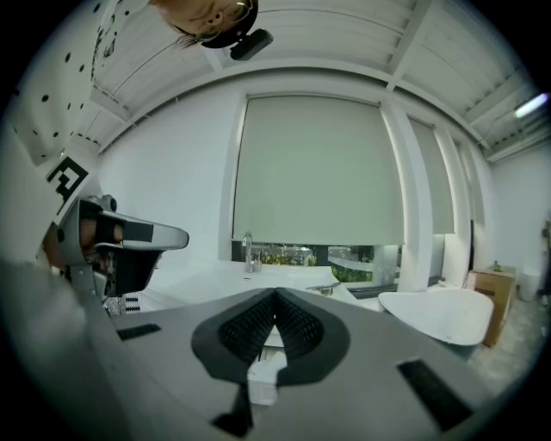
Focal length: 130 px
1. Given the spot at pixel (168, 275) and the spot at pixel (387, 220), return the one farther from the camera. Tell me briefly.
The spot at pixel (387, 220) is the farther one.
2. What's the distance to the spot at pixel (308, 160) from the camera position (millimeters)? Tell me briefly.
Close to 1006 millimetres.
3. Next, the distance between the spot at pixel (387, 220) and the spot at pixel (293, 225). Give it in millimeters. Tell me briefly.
Approximately 829 millimetres.
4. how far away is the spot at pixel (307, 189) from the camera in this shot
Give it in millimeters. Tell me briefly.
Close to 998 millimetres.
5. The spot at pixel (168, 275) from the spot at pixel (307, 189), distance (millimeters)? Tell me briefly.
About 1100 millimetres.
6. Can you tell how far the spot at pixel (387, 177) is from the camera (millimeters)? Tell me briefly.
It's 922 millimetres away.
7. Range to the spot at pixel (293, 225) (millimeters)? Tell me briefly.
It's roughly 998 millimetres from the lens.
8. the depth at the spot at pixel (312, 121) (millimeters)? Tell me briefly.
The camera is 1019 millimetres from the spot at pixel (312, 121).
